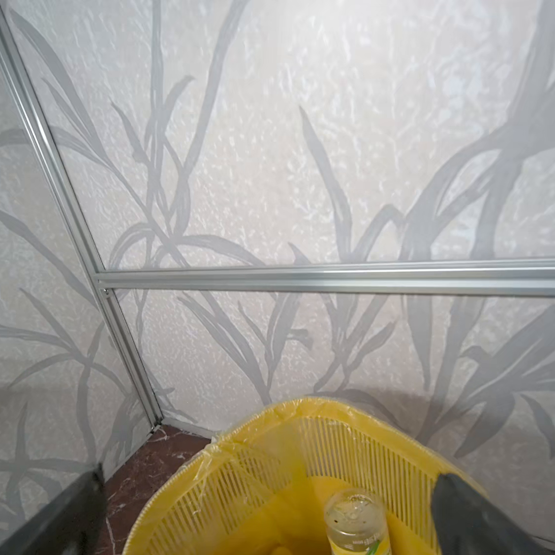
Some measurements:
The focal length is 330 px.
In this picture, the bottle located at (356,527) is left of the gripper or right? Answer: Right for the bottle located at (356,527).
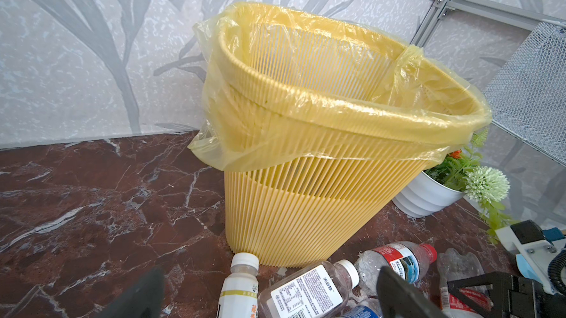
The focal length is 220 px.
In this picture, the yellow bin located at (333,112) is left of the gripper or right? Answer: Right for the yellow bin located at (333,112).
